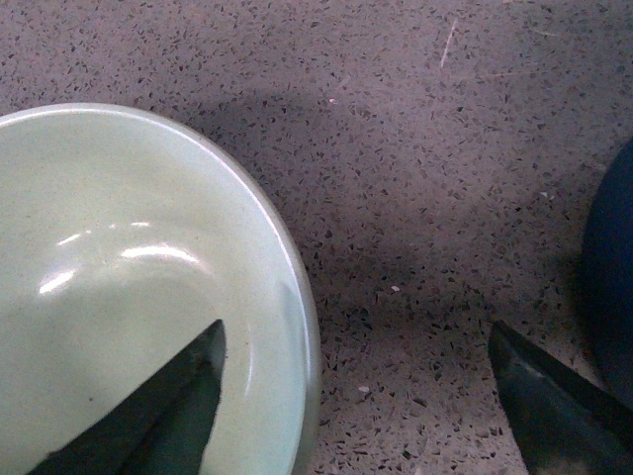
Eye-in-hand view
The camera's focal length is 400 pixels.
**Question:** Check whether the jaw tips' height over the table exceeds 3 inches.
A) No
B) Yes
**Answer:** A)

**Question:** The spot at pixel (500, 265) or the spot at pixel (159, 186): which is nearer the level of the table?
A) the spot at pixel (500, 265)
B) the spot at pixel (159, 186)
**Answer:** A)

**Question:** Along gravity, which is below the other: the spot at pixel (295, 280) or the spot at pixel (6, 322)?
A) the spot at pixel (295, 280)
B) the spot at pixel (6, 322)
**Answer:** B)

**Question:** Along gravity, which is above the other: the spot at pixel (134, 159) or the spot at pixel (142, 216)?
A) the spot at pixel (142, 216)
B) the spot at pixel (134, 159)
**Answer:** B)

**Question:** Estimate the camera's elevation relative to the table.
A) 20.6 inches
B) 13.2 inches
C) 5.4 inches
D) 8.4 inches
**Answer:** C)

